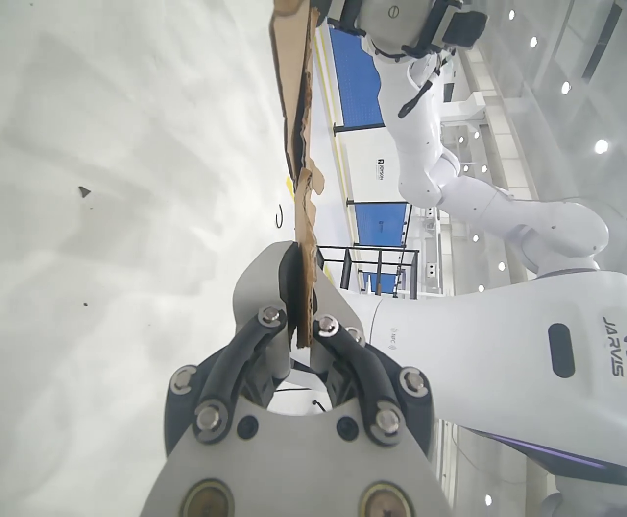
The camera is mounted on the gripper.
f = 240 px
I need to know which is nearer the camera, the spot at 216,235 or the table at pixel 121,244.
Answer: The table at pixel 121,244.
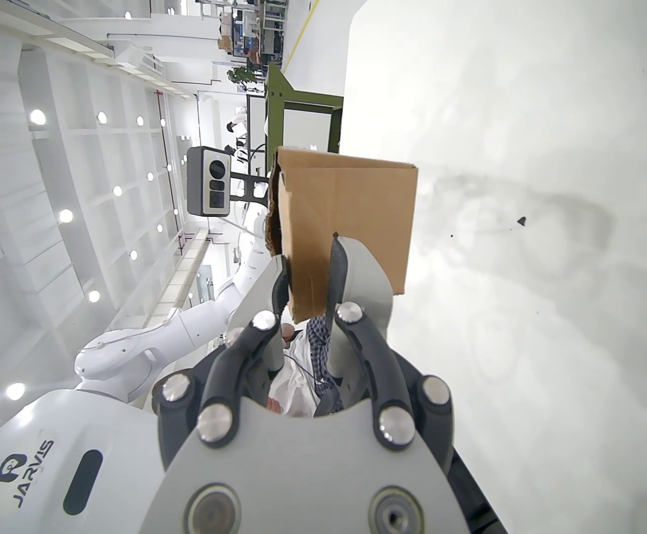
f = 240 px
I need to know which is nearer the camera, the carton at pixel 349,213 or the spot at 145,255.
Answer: The carton at pixel 349,213.
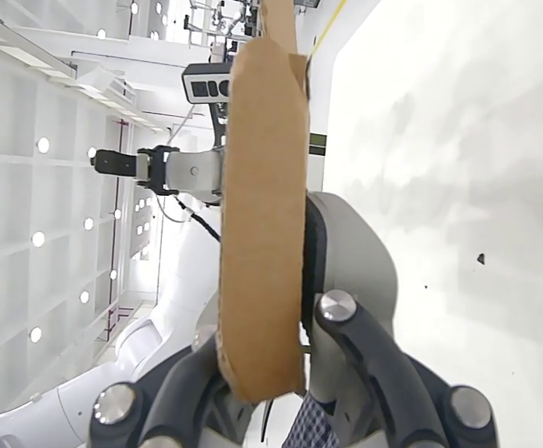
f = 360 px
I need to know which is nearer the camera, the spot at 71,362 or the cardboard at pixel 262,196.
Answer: The cardboard at pixel 262,196.
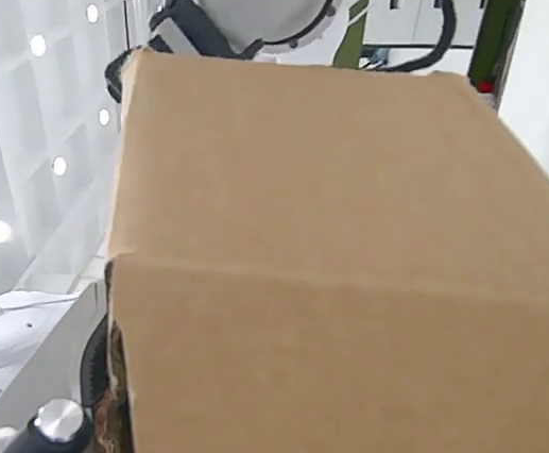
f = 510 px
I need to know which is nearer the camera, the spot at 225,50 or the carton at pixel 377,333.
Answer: The carton at pixel 377,333.
